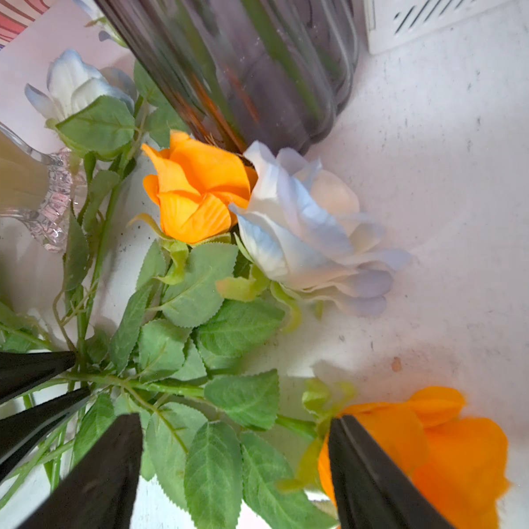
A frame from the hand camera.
how far to the orange tulip at [200, 180] from the fingertips
(in centimetres) 11.3 cm
